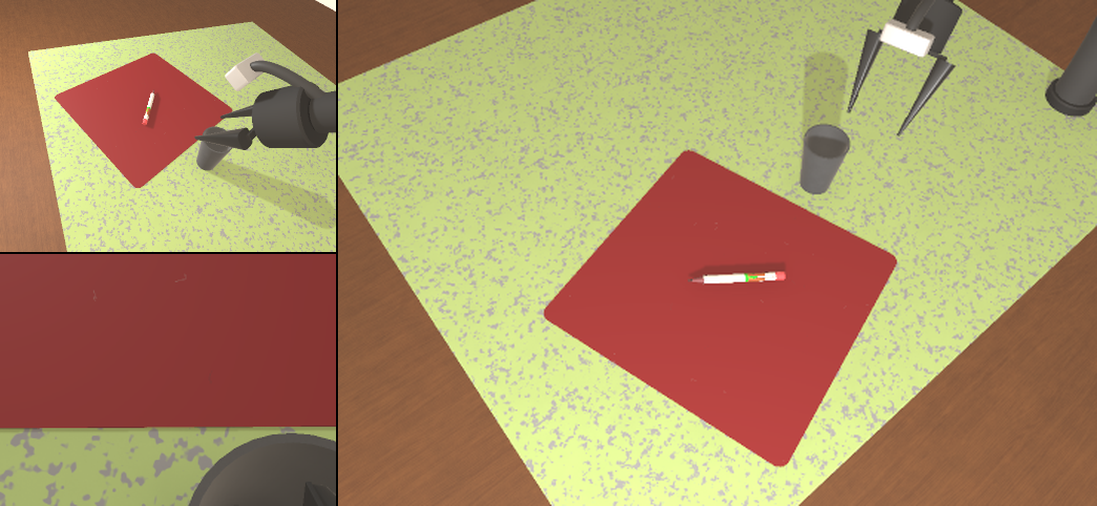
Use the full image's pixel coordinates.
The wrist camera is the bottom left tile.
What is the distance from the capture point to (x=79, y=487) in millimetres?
308

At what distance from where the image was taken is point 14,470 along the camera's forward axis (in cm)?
30.7

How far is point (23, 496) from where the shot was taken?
30.5 centimetres

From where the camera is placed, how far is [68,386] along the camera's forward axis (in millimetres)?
320

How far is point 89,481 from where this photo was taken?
0.309 meters

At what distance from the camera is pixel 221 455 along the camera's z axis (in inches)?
12.53

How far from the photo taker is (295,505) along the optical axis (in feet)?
0.906
